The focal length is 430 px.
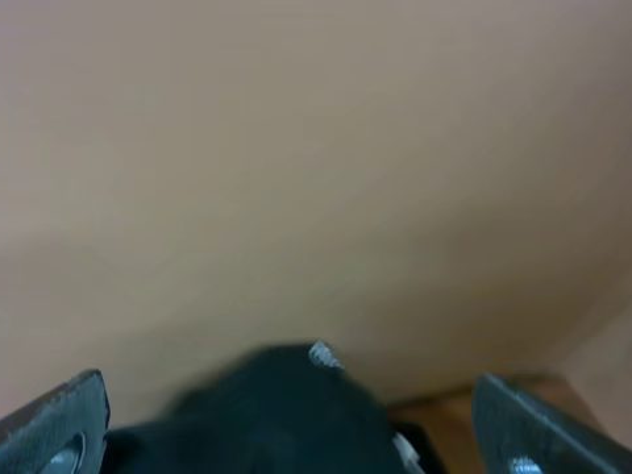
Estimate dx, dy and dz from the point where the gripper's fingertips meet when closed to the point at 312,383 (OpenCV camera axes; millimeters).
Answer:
(1, 76, 228)

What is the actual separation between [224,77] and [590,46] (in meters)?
0.167

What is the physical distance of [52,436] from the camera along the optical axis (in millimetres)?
70

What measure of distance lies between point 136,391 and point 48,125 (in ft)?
0.739

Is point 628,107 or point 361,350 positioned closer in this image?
point 628,107

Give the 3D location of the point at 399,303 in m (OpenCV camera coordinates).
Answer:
(0.061, 0.048, 0.315)

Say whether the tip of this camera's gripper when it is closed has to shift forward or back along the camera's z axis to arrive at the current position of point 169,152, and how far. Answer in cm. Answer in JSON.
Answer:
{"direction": "forward", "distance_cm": 8.7}

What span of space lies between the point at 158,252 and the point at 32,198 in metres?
0.063

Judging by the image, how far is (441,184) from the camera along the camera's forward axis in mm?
239

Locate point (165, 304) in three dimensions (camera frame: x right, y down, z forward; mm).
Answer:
(-91, 41, 253)

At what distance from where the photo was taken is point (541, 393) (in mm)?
493

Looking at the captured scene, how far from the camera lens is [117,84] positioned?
6.16 inches

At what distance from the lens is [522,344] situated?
0.415 m

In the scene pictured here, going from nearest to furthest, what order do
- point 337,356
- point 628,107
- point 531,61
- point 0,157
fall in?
point 0,157, point 531,61, point 628,107, point 337,356

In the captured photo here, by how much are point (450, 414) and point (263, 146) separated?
401 mm

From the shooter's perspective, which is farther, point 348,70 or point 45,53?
point 348,70

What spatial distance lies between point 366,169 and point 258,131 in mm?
61

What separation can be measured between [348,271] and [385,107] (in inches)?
4.49

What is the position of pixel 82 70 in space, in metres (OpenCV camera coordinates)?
(-0.084, -0.060, 0.150)

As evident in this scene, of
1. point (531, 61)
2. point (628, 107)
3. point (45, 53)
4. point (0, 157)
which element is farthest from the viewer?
point (628, 107)

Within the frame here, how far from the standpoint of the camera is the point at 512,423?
0.080m

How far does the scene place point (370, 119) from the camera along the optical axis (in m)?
0.196

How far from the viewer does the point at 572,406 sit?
1.577 feet

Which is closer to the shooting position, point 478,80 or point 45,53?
point 45,53

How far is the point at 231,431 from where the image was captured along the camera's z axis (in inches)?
11.35

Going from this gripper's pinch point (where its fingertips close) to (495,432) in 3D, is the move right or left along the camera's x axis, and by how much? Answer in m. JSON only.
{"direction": "right", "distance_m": 0.040}

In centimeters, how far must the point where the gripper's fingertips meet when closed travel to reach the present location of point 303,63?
12.8
